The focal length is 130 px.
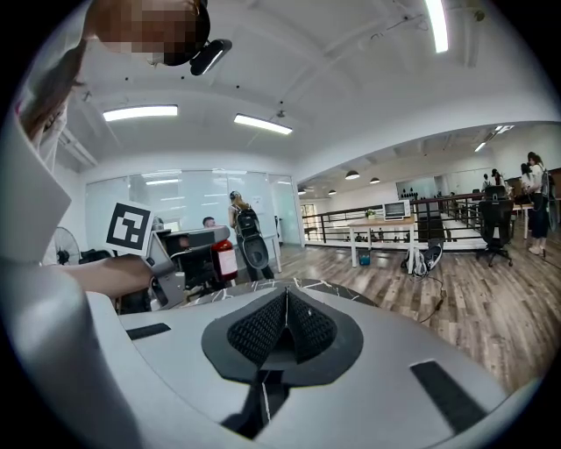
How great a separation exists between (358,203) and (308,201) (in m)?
2.13

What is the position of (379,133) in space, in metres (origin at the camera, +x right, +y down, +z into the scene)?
(1.906, -1.879, 2.120)

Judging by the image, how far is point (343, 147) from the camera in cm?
281.6

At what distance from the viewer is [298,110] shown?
2760 mm

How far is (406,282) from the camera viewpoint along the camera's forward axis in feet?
4.15

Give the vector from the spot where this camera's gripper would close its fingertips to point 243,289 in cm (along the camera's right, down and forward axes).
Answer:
(-20.6, 26.6, 47.9)

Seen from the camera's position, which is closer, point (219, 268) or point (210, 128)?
point (219, 268)

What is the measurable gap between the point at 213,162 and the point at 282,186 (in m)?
2.11

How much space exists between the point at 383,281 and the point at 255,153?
12.941 feet

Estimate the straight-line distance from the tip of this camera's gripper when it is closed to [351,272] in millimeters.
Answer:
2232

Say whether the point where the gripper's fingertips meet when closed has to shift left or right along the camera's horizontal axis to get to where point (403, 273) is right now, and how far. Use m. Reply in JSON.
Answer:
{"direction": "right", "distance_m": 1.675}

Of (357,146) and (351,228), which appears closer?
(351,228)

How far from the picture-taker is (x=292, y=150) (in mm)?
4073

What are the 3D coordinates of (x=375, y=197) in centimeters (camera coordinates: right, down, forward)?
(368.8, -109.6, 492.2)

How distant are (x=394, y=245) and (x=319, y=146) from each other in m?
3.10

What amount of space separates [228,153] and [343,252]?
370.8 centimetres

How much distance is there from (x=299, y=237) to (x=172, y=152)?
4053mm

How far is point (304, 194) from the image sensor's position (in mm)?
5575

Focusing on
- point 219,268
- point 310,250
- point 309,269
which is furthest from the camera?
point 310,250

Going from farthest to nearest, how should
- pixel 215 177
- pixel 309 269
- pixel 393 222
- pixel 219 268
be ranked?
pixel 215 177, pixel 309 269, pixel 393 222, pixel 219 268

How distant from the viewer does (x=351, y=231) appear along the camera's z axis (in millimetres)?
2053

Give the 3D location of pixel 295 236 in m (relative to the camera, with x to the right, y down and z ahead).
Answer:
(0.273, 0.405, 4.281)

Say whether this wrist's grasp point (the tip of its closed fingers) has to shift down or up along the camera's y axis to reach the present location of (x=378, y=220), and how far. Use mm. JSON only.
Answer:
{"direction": "up", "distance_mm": 107}

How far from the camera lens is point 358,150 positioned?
257.0 cm

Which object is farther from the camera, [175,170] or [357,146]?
[357,146]

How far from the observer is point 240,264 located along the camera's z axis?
2.94 m

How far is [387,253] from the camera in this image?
2.31m
